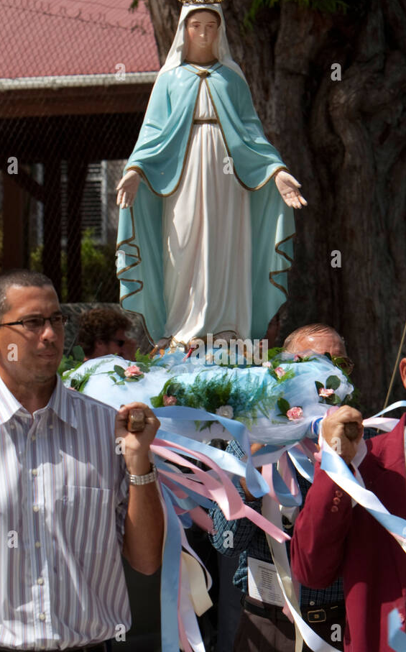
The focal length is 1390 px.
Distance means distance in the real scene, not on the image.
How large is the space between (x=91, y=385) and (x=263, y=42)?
19.3ft

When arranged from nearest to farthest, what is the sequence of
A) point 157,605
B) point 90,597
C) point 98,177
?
point 90,597 → point 157,605 → point 98,177

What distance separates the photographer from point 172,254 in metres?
6.43

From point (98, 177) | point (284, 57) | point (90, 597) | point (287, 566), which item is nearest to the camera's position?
point (90, 597)

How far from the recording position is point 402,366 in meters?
4.10

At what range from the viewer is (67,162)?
1649 centimetres

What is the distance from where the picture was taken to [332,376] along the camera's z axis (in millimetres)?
4724

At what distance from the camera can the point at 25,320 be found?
12.1 feet

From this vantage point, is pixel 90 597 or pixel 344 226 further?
pixel 344 226

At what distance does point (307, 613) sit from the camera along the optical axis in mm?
4632

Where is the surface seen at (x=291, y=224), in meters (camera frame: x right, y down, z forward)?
(0.41, -0.47, 6.50)

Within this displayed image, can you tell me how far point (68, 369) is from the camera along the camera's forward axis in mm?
5067

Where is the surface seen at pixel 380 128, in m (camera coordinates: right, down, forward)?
(1.29, -1.44, 10.14)

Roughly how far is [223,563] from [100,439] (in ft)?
12.6

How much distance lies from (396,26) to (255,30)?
1.06m

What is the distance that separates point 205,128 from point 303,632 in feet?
9.22

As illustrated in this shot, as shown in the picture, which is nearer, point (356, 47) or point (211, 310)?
point (211, 310)

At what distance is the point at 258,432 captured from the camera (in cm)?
446

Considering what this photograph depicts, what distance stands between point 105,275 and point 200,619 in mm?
10344

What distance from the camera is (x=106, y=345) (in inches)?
289

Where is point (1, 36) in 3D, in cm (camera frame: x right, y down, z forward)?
(-231, -332, 1614)

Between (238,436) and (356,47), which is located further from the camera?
(356,47)

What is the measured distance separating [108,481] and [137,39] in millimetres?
13299
